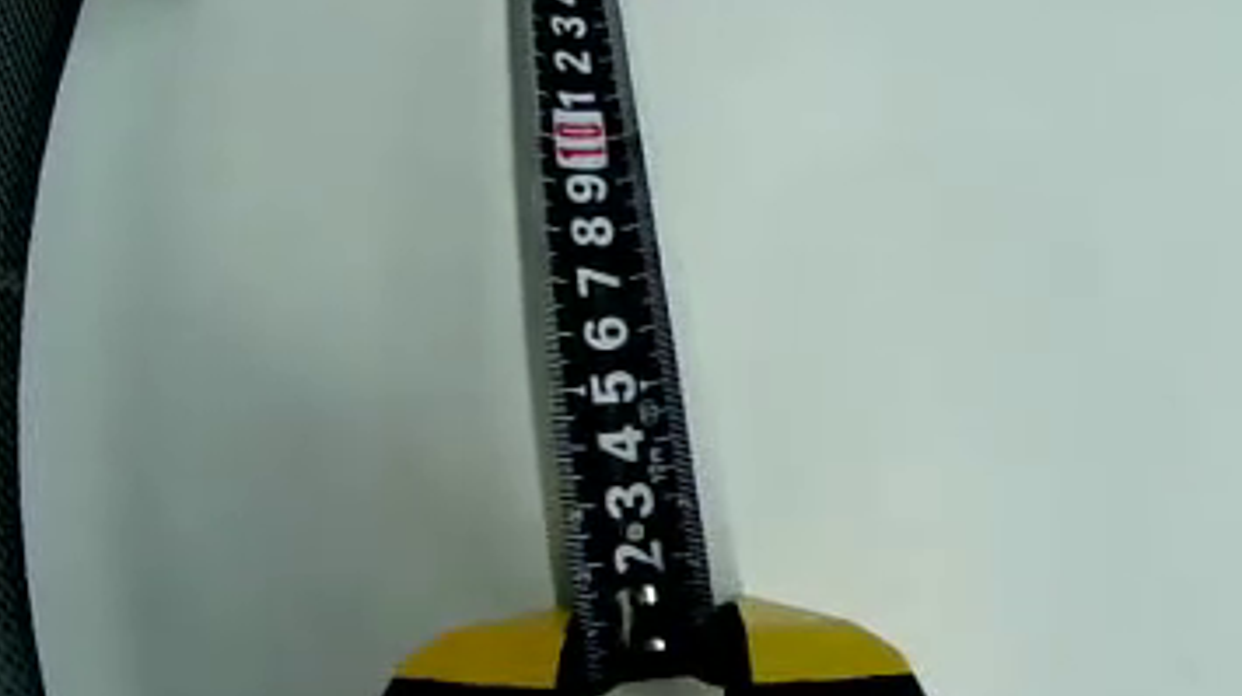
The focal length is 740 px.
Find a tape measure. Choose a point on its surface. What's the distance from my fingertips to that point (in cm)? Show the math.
Where the fingertips would meet: at (652, 599), depth ~ 12.5 cm
Tape measure: at (627, 512), depth ~ 11.9 cm
Forward = object depth - fingertip depth = 11.9 - 12.5 = -0.6 cm
Right of the fingertips ~ -0.4 cm
Down from the fingertips ~ -2.0 cm
Straight-line distance = sqrt(forward**2 + right**2 + down**2) = sqrt((-0.6)**2 + (-0.4)**2 + (-2.0)**2) = 2.1 cm
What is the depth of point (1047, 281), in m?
0.142
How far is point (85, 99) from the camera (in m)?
0.168
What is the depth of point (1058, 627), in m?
0.117
